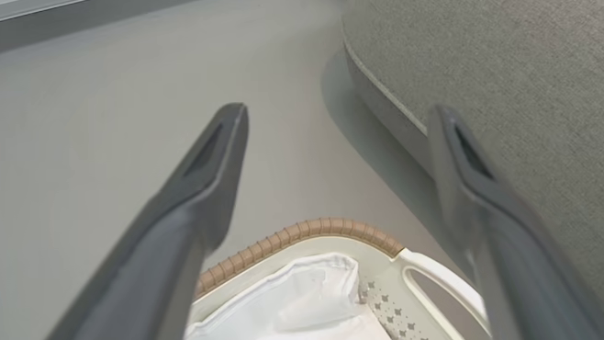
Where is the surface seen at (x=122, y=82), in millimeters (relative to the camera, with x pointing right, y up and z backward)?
(-208, 103, -521)

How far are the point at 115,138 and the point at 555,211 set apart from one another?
422 mm

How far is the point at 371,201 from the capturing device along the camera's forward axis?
1.636ft

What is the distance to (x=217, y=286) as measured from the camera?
0.924 ft

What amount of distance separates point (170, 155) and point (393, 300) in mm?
274

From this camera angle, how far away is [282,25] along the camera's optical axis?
625mm

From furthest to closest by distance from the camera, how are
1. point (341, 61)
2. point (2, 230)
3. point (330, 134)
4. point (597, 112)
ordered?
point (341, 61)
point (330, 134)
point (2, 230)
point (597, 112)

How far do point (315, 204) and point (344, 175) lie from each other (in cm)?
5.3

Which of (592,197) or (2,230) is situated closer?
(592,197)

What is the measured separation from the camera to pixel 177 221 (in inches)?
2.93

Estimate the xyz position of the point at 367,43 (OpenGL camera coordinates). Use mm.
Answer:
(65, 124, -422)

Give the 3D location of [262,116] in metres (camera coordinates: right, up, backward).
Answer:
(-0.046, 0.065, -0.534)

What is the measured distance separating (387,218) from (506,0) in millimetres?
265

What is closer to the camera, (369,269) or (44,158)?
(369,269)

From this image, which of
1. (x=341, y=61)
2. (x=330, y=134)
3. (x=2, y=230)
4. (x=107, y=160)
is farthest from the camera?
(x=341, y=61)

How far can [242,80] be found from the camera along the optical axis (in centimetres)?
55.6

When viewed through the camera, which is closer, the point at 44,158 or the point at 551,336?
the point at 551,336

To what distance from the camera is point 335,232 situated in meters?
0.31

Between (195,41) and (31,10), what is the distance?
186mm

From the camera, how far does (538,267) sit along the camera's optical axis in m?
0.07

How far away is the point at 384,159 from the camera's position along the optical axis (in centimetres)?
53.0

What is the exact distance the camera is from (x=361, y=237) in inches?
12.22

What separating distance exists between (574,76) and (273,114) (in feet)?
1.10
